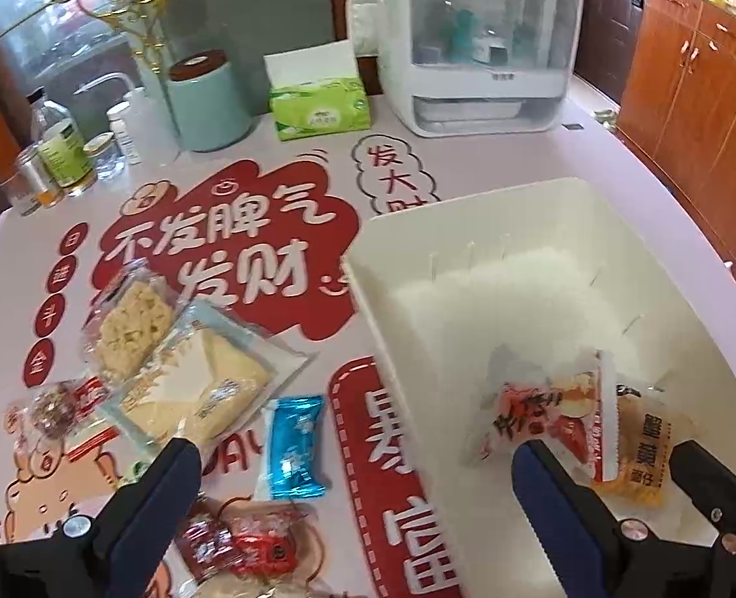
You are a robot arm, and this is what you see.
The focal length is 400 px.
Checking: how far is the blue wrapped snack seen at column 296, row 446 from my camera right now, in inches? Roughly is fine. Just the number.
10
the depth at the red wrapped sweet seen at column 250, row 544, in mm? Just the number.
204
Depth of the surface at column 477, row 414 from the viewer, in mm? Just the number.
274
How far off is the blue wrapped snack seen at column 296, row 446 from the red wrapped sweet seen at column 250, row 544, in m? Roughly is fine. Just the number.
0.07
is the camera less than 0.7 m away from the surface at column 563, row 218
Yes.
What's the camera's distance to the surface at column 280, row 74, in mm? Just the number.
482
